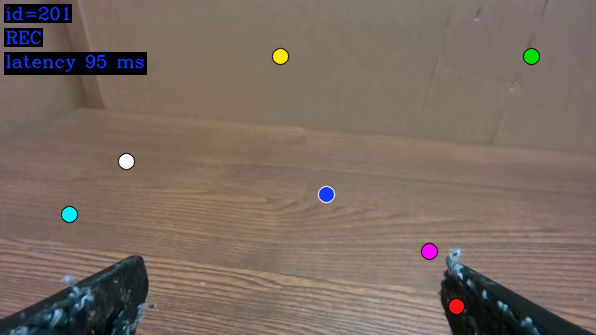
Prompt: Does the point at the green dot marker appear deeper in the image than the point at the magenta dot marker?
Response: Yes.

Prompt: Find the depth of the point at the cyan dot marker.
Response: Depth: 36 cm.

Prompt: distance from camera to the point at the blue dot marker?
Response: It's roughly 42 cm from the lens.

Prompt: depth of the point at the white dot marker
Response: Roughly 48 cm from the viewpoint.

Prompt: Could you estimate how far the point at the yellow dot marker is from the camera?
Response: About 57 cm.

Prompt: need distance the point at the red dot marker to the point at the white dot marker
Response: Just about 51 cm.

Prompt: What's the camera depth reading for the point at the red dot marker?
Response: Close to 9 cm.

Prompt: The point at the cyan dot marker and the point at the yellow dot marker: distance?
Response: That's roughly 41 cm.

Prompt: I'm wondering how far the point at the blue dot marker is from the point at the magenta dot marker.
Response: The distance is about 15 cm.

